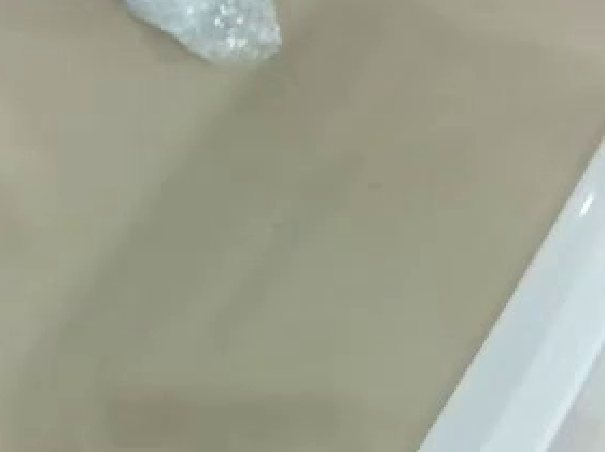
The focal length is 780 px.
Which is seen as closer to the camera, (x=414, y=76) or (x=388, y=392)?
(x=388, y=392)

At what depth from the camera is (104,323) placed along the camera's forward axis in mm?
256

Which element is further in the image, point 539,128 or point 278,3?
point 539,128

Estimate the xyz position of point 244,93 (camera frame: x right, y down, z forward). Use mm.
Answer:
(-21, -49, 286)

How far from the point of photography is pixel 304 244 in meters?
0.281

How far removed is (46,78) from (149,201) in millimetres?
58

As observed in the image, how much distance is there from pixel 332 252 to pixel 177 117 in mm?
74

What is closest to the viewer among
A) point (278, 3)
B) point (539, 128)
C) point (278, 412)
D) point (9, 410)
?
point (9, 410)

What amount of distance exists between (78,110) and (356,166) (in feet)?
0.339

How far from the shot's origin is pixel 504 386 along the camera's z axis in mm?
254

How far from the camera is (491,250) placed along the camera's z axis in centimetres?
30.2

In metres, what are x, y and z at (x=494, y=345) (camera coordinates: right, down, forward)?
(0.073, 0.044, 0.290)

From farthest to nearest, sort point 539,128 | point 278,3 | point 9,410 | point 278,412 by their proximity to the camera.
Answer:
point 539,128 > point 278,3 > point 278,412 > point 9,410

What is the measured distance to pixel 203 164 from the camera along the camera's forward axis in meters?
0.276

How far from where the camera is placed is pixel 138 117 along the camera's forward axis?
0.273m

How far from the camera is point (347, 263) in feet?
0.933

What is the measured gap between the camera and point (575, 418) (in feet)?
1.008

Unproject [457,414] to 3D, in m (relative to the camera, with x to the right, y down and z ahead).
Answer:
(0.058, 0.068, 0.278)

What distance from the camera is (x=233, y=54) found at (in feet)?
0.939

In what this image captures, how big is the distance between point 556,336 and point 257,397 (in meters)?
0.106

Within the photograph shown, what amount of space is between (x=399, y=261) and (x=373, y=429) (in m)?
0.062

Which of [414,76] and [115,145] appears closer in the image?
[115,145]

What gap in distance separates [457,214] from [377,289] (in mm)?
45
